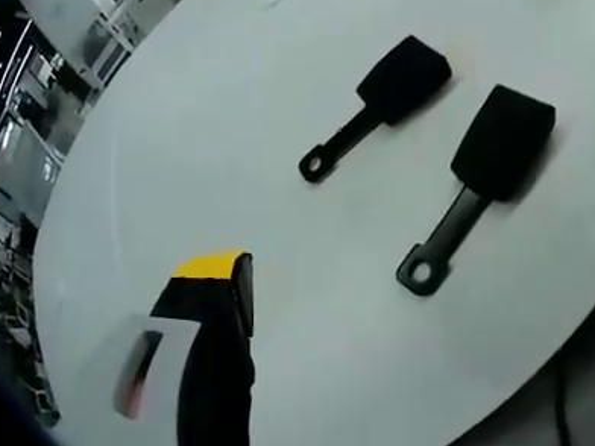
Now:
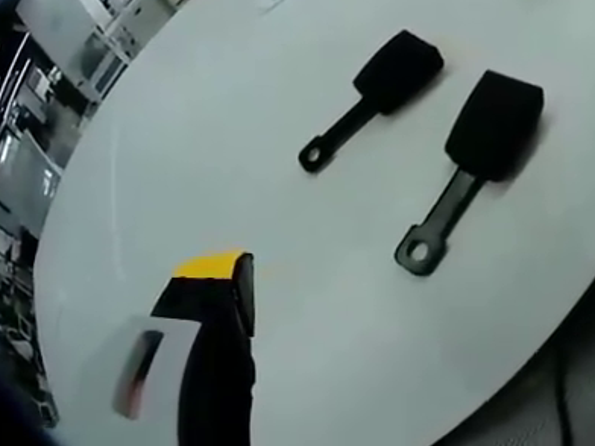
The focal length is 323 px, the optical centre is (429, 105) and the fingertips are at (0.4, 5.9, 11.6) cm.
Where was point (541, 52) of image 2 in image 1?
[554, 62]
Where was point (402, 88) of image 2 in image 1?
[408, 98]
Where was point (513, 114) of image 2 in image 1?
[523, 132]
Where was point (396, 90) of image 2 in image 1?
[402, 100]
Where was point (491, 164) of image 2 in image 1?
[497, 184]
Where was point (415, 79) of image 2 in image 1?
[421, 89]
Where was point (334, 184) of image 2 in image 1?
[336, 195]
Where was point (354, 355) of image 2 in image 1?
[354, 368]
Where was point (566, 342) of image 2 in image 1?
[567, 361]
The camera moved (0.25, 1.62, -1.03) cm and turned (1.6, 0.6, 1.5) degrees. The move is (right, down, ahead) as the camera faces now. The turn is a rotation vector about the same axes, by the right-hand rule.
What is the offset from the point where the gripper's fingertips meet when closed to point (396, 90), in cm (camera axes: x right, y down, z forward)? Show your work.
In image 1: (402, 100)
Lens distortion: small
Without the rotation = (402, 100) rotated by (-1.6, -0.6, -1.5) degrees = (399, 110)
Disparity in y = 110 - 90 = 20 px
Pixels from centre = 110 - 105 = 5 px
Depth = (focal length * move down - pixels from centre * move ahead) / disparity = (323 * 1.62 - 5 * (-1.03)) / 20 = (523.26 - (-5.15)) / 20 = 528.41 / 20 = 26.4 cm
Right of the camera = (x - centre x) * depth / focal length = (396 - 429) * 26.4 / 323 = -2.7 cm
Down from the camera = (y - centre y) * depth / focal length = (90 - 105) * 26.4 / 323 = -1.2 cm
Offset = (right, down, depth) - fingertips = (-2.7, -1.2, 26.4) - (0.4, 5.9, 11.6) = (-3.1, -7.1, 14.8) cm
Would closing now pinch that exact spot? no
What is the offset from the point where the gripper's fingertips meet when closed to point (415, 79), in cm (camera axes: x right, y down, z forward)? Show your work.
In image 1: (421, 89)
Lens distortion: small
Without the rotation = (421, 89) rotated by (-1.6, -0.6, -1.5) degrees = (417, 98)
Disparity in y = 98 - 79 = 19 px
Pixels from centre = 98 - 105 = -7 px
Depth = (focal length * move down - pixels from centre * move ahead) / disparity = (323 * 1.62 - (-7) * (-1.03)) / 19 = (523.26 - 7.21) / 19 = 516.05 / 19 = 27.2 cm
Right of the camera = (x - centre x) * depth / focal length = (415 - 429) * 27.2 / 323 = -1.2 cm
Down from the camera = (y - centre y) * depth / focal length = (79 - 105) * 27.2 / 323 = -2.2 cm
Offset = (right, down, depth) - fingertips = (-1.2, -2.2, 27.2) - (0.4, 5.9, 11.6) = (-1.6, -8.1, 15.6) cm
Would closing now pinch that exact spot? no
